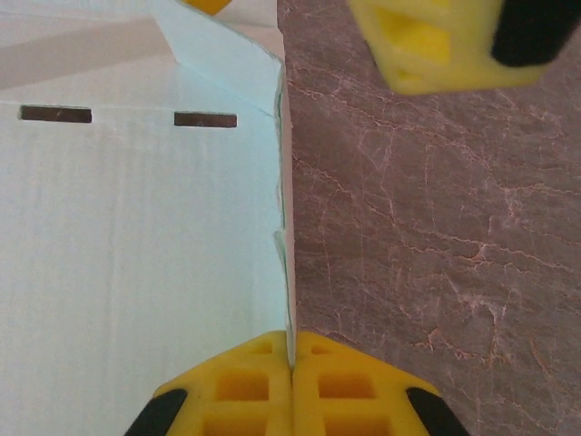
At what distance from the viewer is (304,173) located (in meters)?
0.17

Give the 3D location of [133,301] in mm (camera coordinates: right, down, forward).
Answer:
(-51, 27, 112)

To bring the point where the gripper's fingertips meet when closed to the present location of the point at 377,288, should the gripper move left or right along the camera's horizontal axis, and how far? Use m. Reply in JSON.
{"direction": "right", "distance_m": 0.037}

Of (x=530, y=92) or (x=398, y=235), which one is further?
(x=530, y=92)

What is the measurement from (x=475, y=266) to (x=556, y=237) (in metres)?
0.07

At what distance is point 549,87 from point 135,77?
28.0cm

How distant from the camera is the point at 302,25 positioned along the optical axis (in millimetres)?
214

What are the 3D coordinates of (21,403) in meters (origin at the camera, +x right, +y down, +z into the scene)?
(-0.082, 0.057, 0.107)

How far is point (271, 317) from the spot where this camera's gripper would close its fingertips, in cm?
2.0

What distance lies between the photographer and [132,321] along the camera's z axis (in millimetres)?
110

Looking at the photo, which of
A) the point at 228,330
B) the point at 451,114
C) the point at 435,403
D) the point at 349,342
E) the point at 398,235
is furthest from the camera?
the point at 451,114

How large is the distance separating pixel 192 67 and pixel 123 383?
0.11 meters

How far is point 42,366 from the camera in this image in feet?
0.35

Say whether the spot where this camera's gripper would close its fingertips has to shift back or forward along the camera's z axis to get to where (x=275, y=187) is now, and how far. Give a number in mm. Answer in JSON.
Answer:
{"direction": "forward", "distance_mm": 28}

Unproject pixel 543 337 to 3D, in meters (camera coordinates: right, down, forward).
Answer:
(0.123, 0.060, 0.173)

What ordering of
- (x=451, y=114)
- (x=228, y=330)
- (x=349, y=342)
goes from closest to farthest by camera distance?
(x=228, y=330)
(x=349, y=342)
(x=451, y=114)

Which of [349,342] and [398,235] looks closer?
[349,342]

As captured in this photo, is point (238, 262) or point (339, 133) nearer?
point (238, 262)

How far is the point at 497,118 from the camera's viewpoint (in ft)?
0.75

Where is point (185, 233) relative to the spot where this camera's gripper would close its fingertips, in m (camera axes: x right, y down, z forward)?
(-0.036, -0.029, 0.022)

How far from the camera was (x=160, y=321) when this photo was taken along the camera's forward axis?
110 millimetres

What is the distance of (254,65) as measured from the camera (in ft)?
0.41

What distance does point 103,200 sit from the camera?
119 mm

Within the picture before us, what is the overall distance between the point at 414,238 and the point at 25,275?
0.523 ft

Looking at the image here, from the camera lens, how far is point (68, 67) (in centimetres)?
13.3

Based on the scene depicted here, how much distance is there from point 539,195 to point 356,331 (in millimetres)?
149
